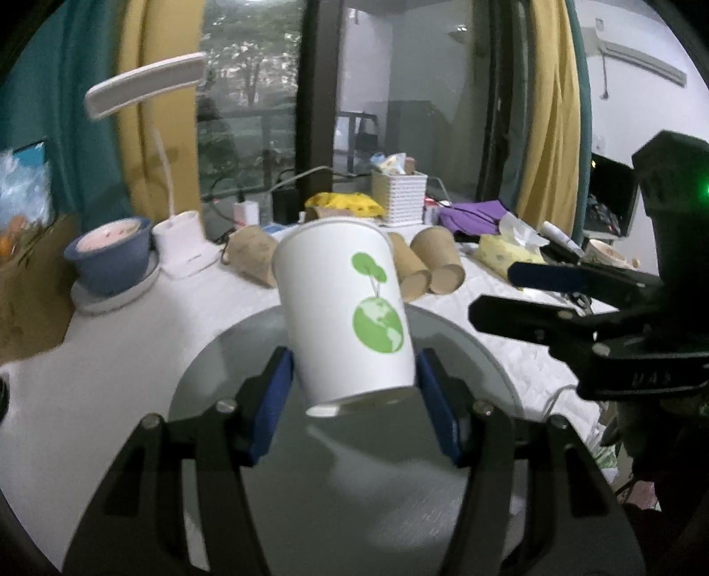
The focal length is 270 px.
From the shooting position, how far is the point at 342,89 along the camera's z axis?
1.819 feet

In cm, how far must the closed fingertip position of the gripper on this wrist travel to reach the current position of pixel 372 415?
10.0

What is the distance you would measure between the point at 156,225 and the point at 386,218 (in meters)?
0.460

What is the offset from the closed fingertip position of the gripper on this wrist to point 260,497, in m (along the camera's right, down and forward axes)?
(-0.062, 0.106, 0.003)

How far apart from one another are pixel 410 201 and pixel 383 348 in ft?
1.712

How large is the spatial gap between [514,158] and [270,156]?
3.466 ft

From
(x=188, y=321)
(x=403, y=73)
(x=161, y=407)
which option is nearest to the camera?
(x=161, y=407)

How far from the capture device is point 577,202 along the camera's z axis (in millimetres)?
832

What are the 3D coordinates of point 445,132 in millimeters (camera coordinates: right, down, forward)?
(346, -579, 854)

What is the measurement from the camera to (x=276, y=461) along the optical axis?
16.0 cm

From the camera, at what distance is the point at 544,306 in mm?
98

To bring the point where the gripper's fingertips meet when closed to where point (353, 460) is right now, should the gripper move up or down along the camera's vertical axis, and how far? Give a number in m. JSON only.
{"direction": "down", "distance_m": 0.089}

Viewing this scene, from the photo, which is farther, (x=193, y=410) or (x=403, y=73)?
(x=403, y=73)

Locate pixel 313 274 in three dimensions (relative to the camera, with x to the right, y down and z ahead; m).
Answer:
(-0.017, -0.006, 0.119)

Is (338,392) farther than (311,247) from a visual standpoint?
No

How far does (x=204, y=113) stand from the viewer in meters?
0.429

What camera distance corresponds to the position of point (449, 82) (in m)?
0.736

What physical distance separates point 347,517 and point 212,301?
29.8 cm

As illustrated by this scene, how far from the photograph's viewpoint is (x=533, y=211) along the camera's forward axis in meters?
0.943

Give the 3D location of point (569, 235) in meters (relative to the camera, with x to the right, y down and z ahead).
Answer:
(0.945, -0.224, 0.891)

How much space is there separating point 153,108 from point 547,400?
643 mm

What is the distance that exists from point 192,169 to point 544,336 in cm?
50.8

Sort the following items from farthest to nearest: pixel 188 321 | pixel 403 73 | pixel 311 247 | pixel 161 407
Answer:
1. pixel 403 73
2. pixel 188 321
3. pixel 161 407
4. pixel 311 247

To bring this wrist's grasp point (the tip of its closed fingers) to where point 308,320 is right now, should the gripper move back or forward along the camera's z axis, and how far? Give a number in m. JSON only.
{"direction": "back", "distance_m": 0.018}

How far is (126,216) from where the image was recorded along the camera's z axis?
34.4 centimetres

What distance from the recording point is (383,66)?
574 mm

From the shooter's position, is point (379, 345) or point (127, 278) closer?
point (379, 345)
